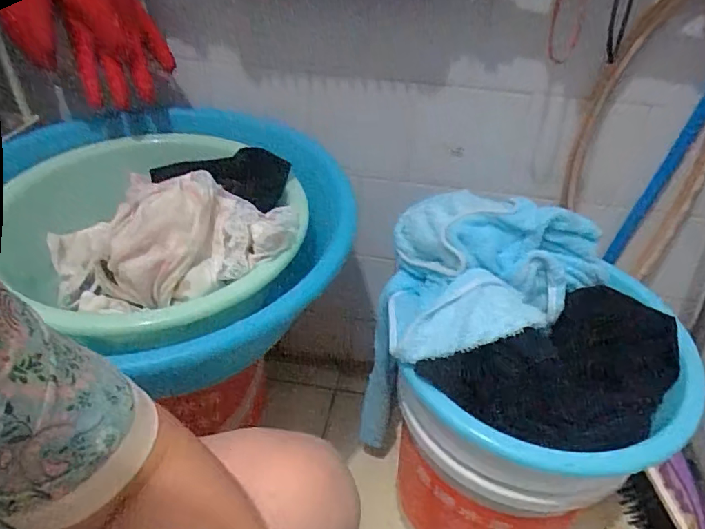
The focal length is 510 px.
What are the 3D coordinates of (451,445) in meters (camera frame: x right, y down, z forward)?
(0.110, 0.201, 0.565)

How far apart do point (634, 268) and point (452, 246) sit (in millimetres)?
348

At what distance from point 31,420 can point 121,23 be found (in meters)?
0.51

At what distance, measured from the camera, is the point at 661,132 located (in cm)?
66.4

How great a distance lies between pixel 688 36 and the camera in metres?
0.59

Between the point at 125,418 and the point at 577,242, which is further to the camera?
the point at 577,242

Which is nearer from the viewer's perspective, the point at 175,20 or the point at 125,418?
the point at 125,418

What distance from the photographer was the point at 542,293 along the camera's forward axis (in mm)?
594

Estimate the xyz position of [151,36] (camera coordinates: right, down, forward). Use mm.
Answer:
(-249, -283, 628)

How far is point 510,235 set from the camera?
1.871ft

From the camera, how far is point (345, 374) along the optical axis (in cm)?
101.4

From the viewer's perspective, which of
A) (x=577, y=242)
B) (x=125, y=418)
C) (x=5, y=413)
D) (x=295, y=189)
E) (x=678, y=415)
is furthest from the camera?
(x=295, y=189)

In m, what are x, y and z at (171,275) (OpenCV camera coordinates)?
(-0.179, 0.011, 0.500)

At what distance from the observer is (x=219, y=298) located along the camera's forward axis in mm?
495

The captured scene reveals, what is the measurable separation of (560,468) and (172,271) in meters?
0.41

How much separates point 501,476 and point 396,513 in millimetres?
358

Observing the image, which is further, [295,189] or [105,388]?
[295,189]

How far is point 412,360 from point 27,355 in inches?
13.95

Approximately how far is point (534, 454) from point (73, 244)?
0.61 meters

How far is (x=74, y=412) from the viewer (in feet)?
0.89

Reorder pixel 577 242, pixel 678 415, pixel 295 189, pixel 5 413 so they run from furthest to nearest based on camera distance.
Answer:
1. pixel 295 189
2. pixel 577 242
3. pixel 678 415
4. pixel 5 413

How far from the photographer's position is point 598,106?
0.66 m

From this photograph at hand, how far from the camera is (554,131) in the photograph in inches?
27.23
